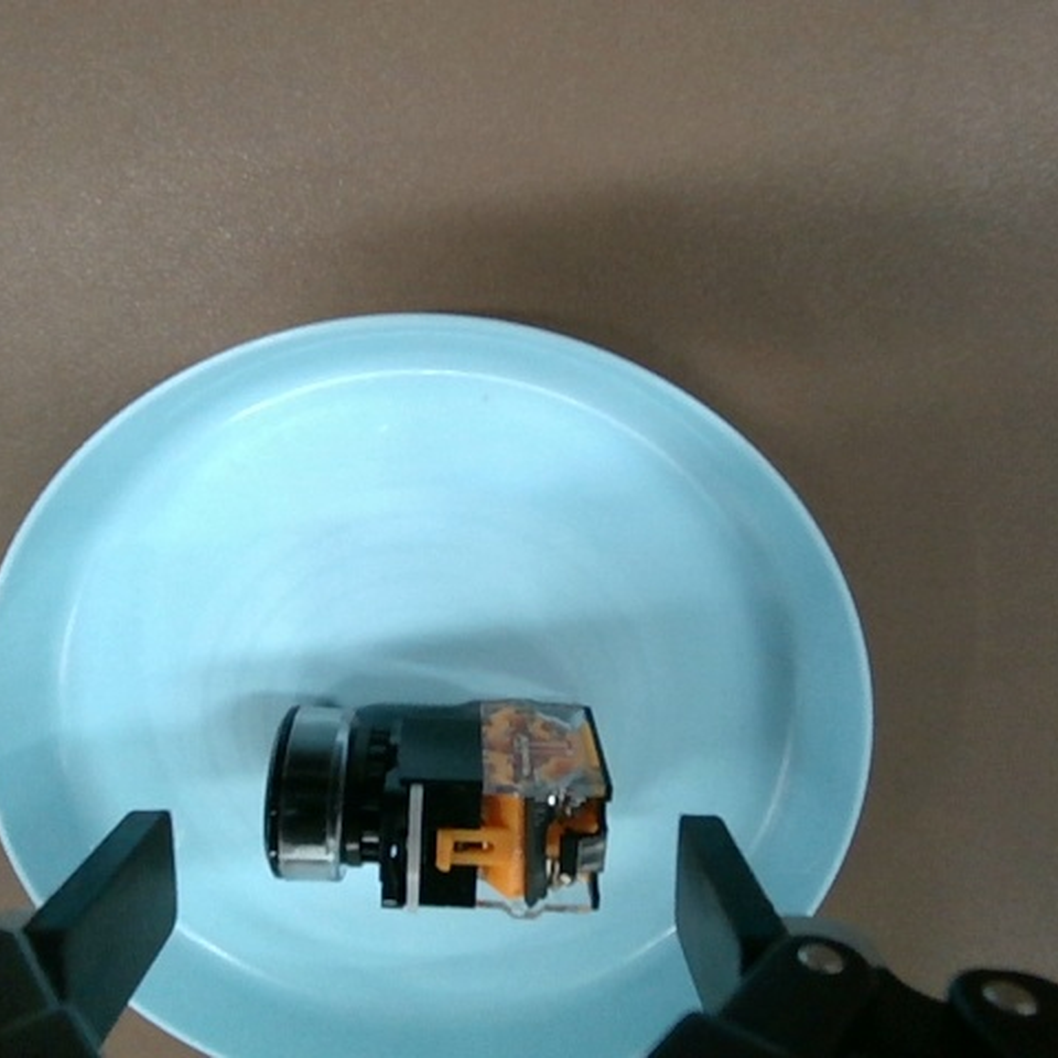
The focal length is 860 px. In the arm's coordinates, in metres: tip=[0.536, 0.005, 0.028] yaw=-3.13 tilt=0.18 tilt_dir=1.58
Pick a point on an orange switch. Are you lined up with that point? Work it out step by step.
Orange switch: at (472, 805)
Spot straight below the gripper: (425, 861)
Offset right in the picture: about 0.009 m
Offset up in the picture: about 0.012 m
Picture right, in the arm's axes = (cos(yaw), sin(yaw)) = (cos(-3.13), sin(-3.13)) = (-1.000, -0.012)
Picture up, in the arm's axes = (-sin(yaw), cos(yaw)) = (0.012, -1.000)
Move = offset right * picture right + offset up * picture up = 0.009 * (-1.000, -0.012) + 0.012 * (0.012, -1.000) = (-0.009, -0.012) m
Goal = tip + move = (0.536, 0.005) + (-0.009, -0.012) = (0.527, -0.007) m
Distance to move = sqrt((-0.009)^2 + (-0.012)^2) = 0.015 m
Lined up (within 0.02 m)? 0.015 < 0.02, so yes
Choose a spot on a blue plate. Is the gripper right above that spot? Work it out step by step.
Blue plate: at (208, 508)
Spot straight below the gripper: (425, 861)
Offset right in the picture: about -0.044 m
Offset up in the picture: about 0.064 m
Picture right, in the arm's axes = (cos(yaw), sin(yaw)) = (cos(-3.13), sin(-3.13)) = (-1.000, -0.012)
Picture up, in the arm's axes = (-sin(yaw), cos(yaw)) = (0.012, -1.000)
Move = offset right * picture right + offset up * picture up = -0.044 * (-1.000, -0.012) + 0.064 * (0.012, -1.000) = (0.045, -0.063) m
Goal = tip + move = (0.536, 0.005) + (0.045, -0.063) = (0.581, -0.058) m
Distance to move = sqrt(0.045^2 + (-0.063)^2) = 0.077 m
Lined up (within 0.02 m)? 0.077 >= 0.02, so no
